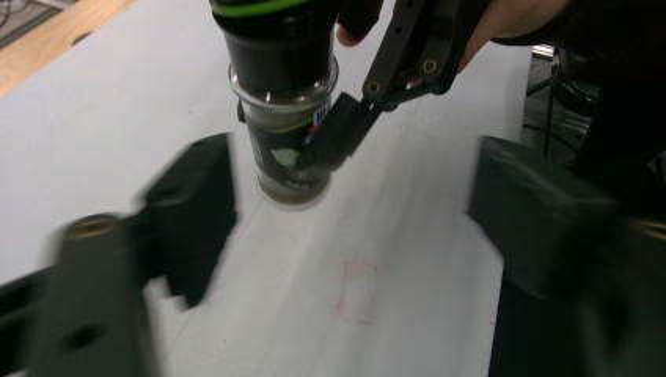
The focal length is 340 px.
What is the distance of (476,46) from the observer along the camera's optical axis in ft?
0.502

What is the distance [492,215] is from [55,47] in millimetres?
527

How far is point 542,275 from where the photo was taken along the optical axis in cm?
7.6

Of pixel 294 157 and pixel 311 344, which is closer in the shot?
pixel 294 157

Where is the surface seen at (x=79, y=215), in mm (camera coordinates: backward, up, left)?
(-274, -22, 206)

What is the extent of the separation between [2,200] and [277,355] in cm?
26.2

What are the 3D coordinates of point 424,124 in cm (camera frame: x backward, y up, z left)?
(-34.5, 6.5, -9.3)

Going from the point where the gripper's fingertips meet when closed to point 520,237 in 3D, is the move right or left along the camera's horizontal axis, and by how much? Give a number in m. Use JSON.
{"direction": "right", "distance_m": 0.040}

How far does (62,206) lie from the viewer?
0.914 feet

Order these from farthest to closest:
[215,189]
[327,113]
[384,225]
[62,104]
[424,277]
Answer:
[62,104] → [384,225] → [424,277] → [327,113] → [215,189]

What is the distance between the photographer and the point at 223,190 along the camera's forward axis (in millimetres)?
93

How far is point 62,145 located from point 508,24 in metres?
0.368

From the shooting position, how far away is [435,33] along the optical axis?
12.5cm

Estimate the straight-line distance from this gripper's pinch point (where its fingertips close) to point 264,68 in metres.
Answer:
0.046

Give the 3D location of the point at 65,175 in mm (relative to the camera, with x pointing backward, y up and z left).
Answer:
(-295, 12, 234)

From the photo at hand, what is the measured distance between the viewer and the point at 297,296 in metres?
0.248

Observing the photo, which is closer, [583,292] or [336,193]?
[583,292]

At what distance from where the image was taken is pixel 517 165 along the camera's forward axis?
8.4cm

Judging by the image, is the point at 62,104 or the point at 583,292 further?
the point at 62,104

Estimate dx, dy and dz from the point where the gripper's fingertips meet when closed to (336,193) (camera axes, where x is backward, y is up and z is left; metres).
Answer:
(-0.188, -0.009, 0.002)

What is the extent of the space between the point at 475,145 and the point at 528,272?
10.96 inches

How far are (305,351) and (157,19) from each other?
0.423 meters

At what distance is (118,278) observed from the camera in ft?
0.197

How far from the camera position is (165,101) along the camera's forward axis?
347mm

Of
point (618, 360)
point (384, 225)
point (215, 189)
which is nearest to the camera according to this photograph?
point (618, 360)

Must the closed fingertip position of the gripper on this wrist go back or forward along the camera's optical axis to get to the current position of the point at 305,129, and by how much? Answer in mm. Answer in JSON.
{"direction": "forward", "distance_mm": 31}

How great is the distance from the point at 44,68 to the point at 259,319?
0.364m
